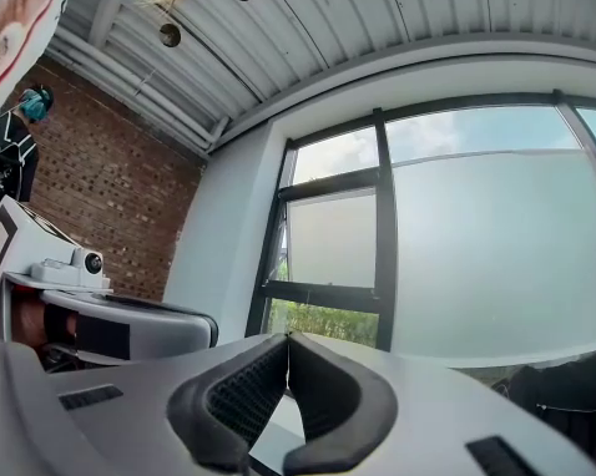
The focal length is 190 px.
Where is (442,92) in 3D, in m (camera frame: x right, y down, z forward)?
(1.211, -1.193, 1.120)

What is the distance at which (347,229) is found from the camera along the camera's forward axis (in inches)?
54.54

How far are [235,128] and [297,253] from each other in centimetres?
167.3

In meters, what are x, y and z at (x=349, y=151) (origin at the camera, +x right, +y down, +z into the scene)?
(0.470, -0.776, 1.587)

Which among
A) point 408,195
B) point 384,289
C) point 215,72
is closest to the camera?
point 384,289

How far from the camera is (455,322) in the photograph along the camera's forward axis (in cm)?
79.7

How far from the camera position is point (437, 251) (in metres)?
0.972

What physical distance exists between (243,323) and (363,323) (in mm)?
838

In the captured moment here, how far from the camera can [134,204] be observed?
1558 mm

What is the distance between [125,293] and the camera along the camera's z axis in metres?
1.432

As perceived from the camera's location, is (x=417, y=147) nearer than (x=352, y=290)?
No

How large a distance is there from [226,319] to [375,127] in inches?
73.84

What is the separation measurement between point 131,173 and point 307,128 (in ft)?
6.327

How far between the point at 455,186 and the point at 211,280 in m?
1.843

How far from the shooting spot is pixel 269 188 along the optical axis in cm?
166.4

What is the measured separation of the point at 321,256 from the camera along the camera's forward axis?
1429 mm

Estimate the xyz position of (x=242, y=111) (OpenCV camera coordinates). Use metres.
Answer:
(-0.665, -1.550, 1.997)

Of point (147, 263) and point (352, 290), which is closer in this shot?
point (352, 290)

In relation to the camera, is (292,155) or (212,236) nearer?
(212,236)

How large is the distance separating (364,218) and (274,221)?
29.27 inches

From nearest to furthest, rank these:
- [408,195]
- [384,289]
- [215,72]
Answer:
[384,289], [408,195], [215,72]

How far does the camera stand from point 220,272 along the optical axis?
132.3 centimetres

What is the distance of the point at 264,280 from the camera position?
144.4 cm
